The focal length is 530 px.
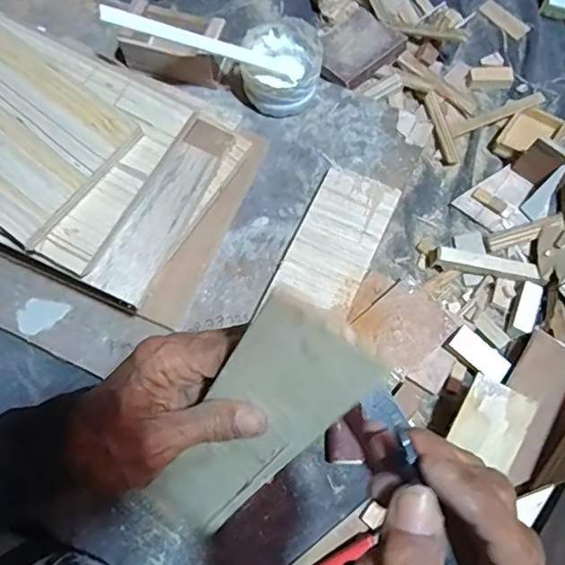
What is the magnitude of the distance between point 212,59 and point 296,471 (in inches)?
17.85

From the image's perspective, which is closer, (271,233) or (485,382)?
(485,382)

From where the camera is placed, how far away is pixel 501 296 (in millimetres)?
568

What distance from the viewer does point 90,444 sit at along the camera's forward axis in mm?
268

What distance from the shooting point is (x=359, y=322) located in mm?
547

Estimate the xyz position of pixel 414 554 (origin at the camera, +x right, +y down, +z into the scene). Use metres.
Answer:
(0.045, 0.093, 0.182)

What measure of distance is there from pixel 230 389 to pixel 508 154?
1.612 ft

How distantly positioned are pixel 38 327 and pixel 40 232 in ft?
0.417

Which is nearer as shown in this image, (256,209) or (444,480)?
(444,480)

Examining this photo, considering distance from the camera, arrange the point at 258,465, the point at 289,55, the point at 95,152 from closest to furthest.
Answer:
the point at 258,465
the point at 95,152
the point at 289,55

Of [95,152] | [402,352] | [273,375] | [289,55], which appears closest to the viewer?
[273,375]

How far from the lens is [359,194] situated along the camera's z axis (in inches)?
21.88

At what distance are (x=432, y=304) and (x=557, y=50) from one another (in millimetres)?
398

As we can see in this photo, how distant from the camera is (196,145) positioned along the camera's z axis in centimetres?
52.4

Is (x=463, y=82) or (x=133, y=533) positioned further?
(x=463, y=82)

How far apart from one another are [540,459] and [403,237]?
0.856 ft

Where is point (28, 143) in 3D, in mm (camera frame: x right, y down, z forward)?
(-224, -123, 468)

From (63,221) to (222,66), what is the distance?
0.277m

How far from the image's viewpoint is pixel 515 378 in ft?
1.669

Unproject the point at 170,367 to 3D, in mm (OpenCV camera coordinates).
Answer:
(-58, 44, 274)

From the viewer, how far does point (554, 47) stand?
0.681 metres

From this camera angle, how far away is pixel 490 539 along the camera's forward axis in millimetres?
183

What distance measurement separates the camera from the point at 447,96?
650mm
